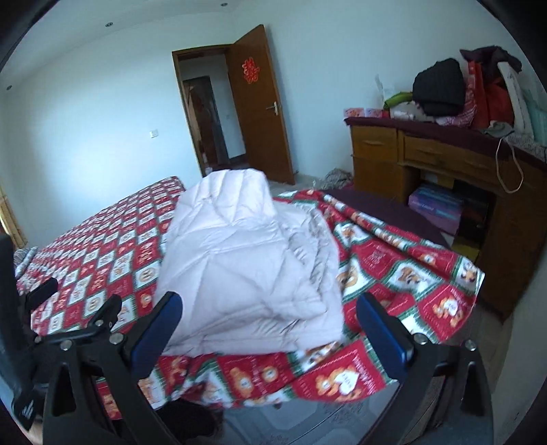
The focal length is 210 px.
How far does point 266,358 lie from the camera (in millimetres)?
247

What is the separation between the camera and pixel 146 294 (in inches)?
17.23

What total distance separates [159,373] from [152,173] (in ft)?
8.138

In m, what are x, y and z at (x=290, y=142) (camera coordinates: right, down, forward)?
(0.266, -1.076, 2.325)

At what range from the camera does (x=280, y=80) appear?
1.891m

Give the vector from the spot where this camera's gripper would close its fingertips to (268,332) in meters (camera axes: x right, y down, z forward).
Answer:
(0.000, 0.087, 0.110)

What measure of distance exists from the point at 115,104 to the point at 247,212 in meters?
2.544

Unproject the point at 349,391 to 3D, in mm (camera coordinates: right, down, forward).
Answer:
(99, 192, 185)

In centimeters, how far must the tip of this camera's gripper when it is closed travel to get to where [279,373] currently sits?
17.3

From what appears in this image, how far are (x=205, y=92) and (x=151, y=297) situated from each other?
4.326 m

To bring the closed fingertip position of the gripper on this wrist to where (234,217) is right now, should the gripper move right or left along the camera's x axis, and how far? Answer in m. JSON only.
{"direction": "left", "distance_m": 0.064}

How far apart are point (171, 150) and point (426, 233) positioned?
8.603ft

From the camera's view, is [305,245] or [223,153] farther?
[223,153]

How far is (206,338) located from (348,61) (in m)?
1.922

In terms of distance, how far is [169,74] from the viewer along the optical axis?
180.7 centimetres

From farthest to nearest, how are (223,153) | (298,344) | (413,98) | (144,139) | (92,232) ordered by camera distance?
(223,153), (144,139), (92,232), (413,98), (298,344)

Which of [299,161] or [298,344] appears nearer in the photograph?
[298,344]

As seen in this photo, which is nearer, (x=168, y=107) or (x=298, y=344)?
(x=298, y=344)

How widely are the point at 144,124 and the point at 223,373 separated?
2633 mm

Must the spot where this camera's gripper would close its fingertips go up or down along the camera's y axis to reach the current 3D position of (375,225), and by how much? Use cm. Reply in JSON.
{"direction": "up", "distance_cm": 5.4}

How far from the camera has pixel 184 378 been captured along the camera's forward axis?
257 mm

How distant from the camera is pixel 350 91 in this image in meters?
1.341

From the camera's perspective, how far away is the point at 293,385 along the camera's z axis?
0.669ft

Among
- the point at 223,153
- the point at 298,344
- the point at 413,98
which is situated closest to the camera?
the point at 298,344

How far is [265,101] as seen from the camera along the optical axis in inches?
82.88

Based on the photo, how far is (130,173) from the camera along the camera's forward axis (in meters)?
2.037

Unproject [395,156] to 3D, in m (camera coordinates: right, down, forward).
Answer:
(0.669, -0.398, 0.904)
